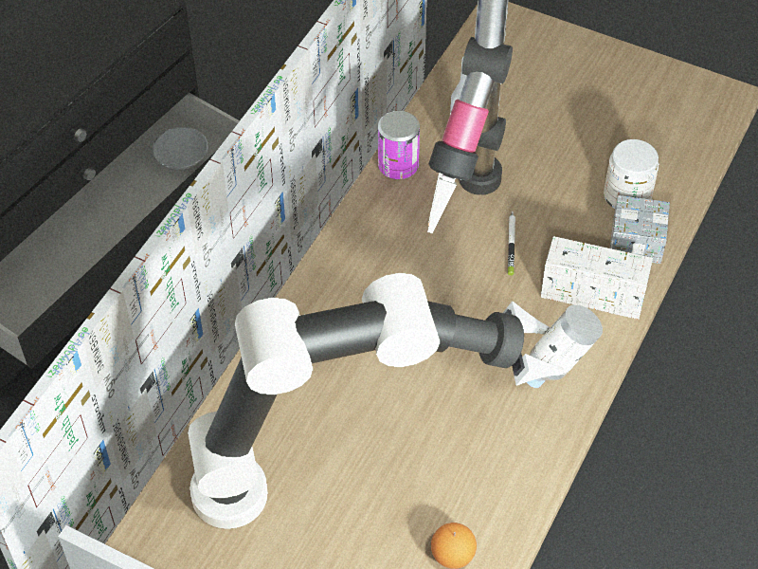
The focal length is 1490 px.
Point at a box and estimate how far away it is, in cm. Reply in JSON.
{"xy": [596, 277], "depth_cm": 244.9}
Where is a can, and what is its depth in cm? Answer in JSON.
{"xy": [398, 144], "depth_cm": 261.4}
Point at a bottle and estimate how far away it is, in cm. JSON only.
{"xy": [567, 340], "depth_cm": 213.1}
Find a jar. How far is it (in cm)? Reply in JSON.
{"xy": [631, 171], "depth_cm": 256.0}
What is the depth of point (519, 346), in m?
2.116
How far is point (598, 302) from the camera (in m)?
2.501
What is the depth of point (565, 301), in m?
2.523
